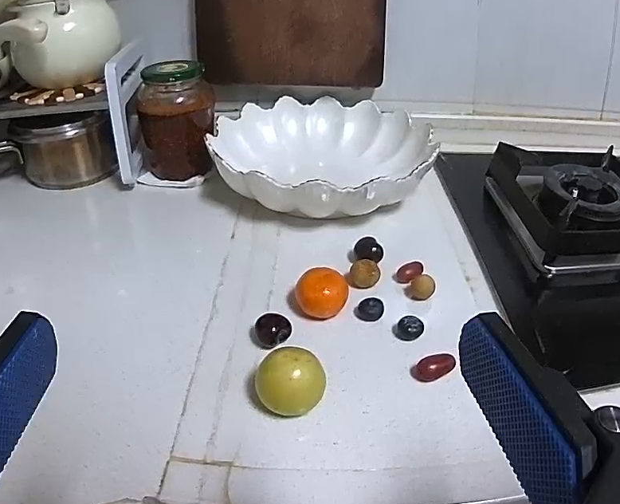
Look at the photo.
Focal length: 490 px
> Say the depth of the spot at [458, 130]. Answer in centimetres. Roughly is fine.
73 cm
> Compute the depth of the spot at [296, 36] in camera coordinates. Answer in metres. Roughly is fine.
0.63 m
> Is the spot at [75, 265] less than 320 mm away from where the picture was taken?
no
